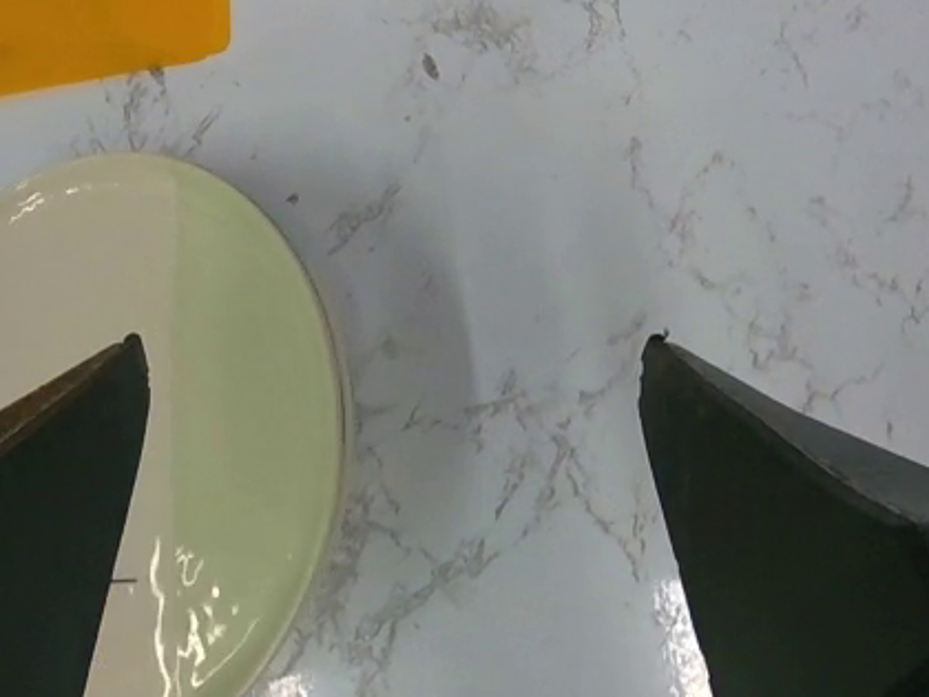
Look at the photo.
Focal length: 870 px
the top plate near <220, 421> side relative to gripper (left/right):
Left.
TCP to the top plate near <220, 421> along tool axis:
6 cm.
